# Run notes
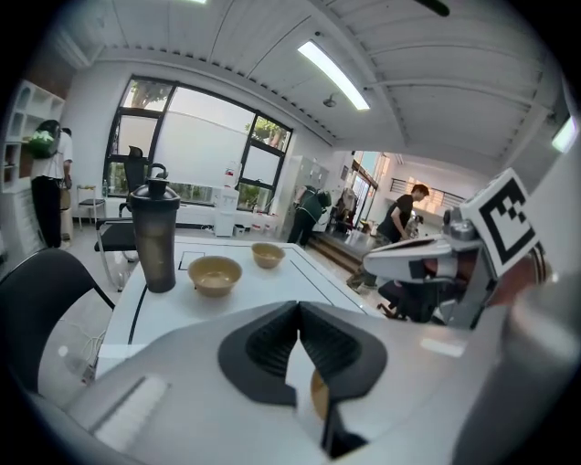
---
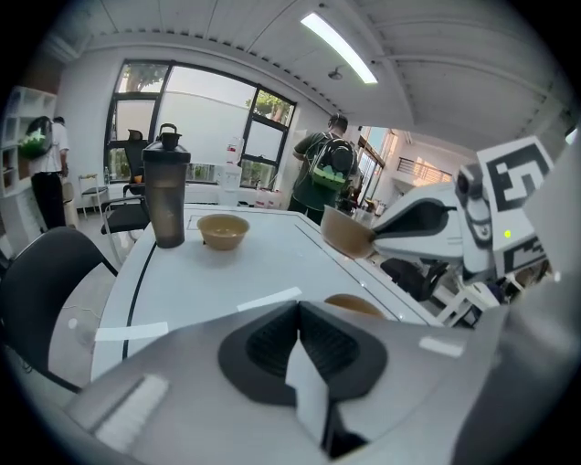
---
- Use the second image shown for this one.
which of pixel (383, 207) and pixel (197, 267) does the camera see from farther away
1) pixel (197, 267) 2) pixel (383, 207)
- 2
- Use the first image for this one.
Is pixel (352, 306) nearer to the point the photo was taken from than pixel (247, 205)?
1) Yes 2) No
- 1
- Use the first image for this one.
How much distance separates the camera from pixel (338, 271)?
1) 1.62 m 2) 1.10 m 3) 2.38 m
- 3
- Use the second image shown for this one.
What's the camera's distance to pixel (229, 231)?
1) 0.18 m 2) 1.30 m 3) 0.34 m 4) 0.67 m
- 3
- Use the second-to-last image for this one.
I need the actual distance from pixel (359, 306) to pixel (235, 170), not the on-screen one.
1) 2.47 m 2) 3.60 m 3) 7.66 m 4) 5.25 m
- 1
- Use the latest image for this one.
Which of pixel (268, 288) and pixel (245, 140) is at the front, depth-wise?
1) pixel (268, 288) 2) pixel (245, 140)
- 1
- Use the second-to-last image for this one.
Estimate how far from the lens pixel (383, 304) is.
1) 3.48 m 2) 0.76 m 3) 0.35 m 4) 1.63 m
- 4
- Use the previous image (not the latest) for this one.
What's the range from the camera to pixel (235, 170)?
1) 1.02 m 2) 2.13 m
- 2
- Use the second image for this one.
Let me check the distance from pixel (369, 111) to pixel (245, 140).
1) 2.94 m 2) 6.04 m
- 1
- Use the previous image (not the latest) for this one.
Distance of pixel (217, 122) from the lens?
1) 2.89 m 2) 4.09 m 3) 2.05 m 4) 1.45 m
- 3
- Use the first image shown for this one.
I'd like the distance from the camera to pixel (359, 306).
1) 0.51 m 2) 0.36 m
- 2
